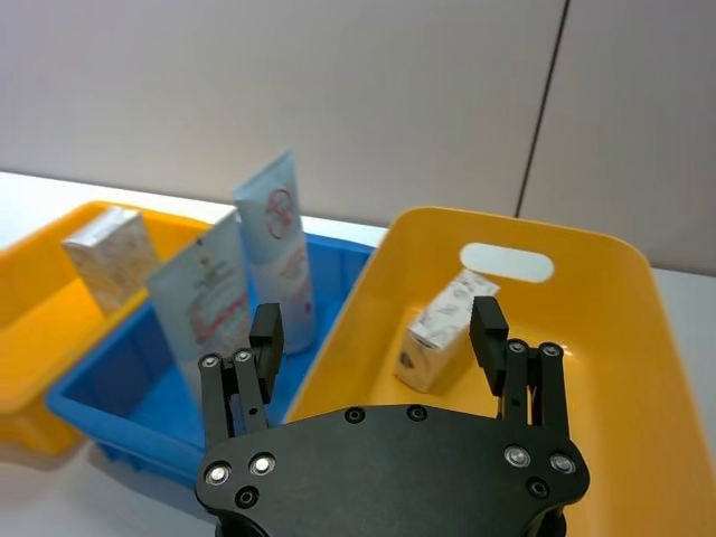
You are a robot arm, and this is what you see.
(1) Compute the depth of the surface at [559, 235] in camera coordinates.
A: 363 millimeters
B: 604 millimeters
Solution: A
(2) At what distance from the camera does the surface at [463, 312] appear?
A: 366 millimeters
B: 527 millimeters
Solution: A
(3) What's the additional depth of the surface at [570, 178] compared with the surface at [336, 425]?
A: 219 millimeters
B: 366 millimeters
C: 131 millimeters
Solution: B
